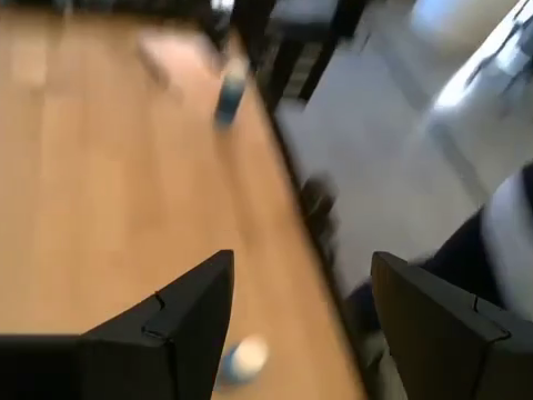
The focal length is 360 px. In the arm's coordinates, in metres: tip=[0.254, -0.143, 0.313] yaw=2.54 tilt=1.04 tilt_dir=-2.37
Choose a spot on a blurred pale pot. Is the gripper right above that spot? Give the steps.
Blurred pale pot: at (242, 358)
Where the gripper would land: below the image
Gap right in the image ≈ 0.042 m
Gap up in the image ≈ 0.031 m
Image right, in the arm's axes = (cos(yaw), sin(yaw)) = (cos(2.54), sin(2.54)) = (-0.824, 0.566)
Image up, in the arm's axes = (-sin(yaw), cos(yaw)) = (-0.566, -0.824)
Move = gap right · image right + gap up · image up = 0.042 · (-0.824, 0.566) + 0.031 · (-0.566, -0.824) = (-0.052, -0.002) m
Goal = tip + move = (0.254, -0.143) + (-0.052, -0.002) = (0.202, -0.145) m
Distance to move = √((-0.052)² + (-0.002)²) = 0.052 m
Lined up (within 0.02 m)? 0.052 ≥ 0.02, so no
